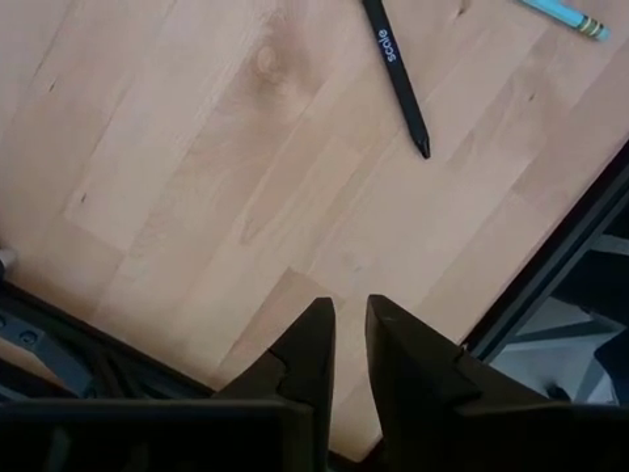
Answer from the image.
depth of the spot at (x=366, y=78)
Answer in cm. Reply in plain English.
From the lens, the spot at (x=366, y=78) is about 26.1 cm away.

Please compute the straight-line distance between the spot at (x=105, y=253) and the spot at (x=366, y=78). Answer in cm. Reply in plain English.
Taking depth into account, the spot at (x=105, y=253) and the spot at (x=366, y=78) are 20.0 cm apart.

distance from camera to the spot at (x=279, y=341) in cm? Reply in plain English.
Relative to the camera, the spot at (x=279, y=341) sits at a depth of 7.8 cm.

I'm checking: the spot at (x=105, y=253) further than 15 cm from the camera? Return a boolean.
True

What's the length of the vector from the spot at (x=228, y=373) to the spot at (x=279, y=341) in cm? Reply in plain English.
From the spot at (x=228, y=373) to the spot at (x=279, y=341) it is 25.0 cm.

